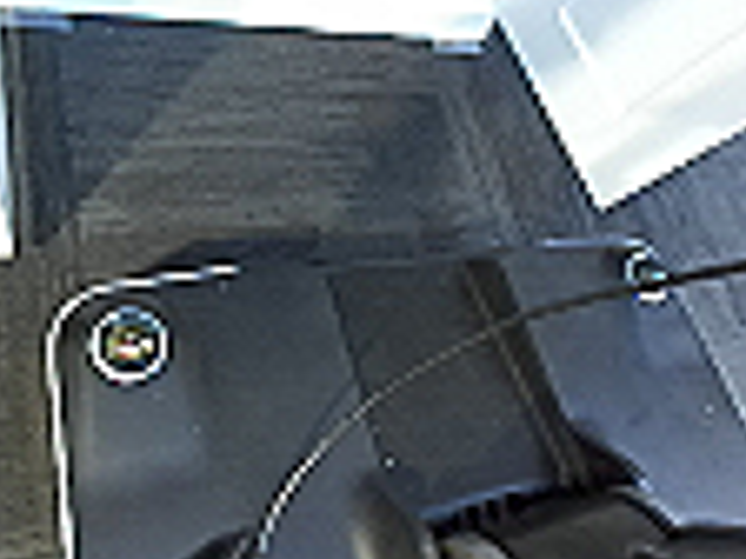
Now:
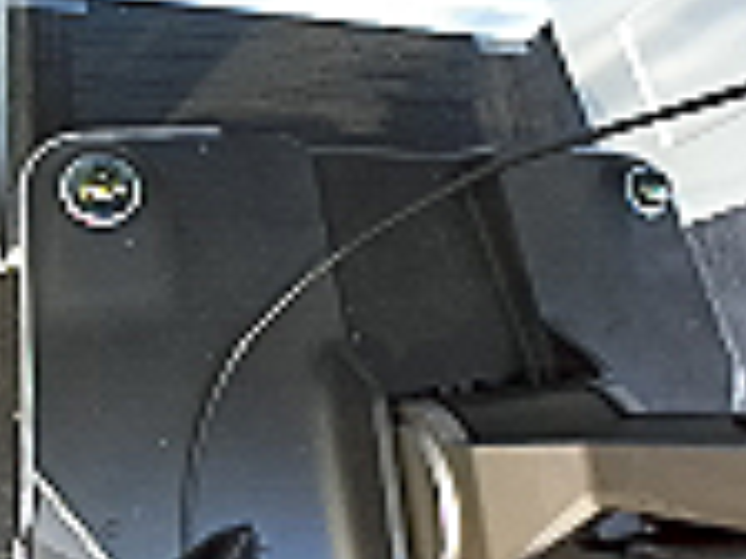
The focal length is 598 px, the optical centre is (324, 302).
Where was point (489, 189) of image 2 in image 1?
[495, 285]
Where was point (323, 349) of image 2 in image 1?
[359, 483]
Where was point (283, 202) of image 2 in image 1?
[304, 334]
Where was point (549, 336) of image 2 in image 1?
[578, 441]
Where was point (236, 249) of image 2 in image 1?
[264, 389]
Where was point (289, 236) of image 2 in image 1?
[314, 368]
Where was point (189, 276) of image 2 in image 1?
[222, 423]
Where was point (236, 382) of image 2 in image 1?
[278, 531]
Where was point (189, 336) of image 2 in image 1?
[227, 487]
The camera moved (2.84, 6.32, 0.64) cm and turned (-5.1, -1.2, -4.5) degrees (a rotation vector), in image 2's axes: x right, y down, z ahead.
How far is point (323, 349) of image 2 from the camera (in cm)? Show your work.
In image 1: (359, 483)
Lens distortion: small
With the camera's turn undone = (359, 483) rotated by (5.1, 1.2, 4.5) degrees = (359, 429)
Disparity in y = 429 − 349 = 80 px
Pixels from centre = 429 − 302 = 127 px
Depth = (focal length × move down − pixels from centre × move ahead) / disparity = (598 × 6.32 − 127 × 0.64) / 80 = (3779.36 − 81.28) / 80 = 3698.08 / 80 = 46.2 cm
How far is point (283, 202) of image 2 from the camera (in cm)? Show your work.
In image 1: (304, 334)
Lens distortion: small
With the camera's turn undone = (304, 334) rotated by (5.1, 1.2, 4.5) degrees = (316, 280)
Disparity in y = 280 − 202 = 78 px
Pixels from centre = 280 − 302 = -22 px
Depth = (focal length × move down − pixels from centre × move ahead) / disparity = (598 × 6.32 − (-22) × 0.64) / 78 = (3779.36 − (-14.08)) / 78 = 3793.44 / 78 = 48.6 cm
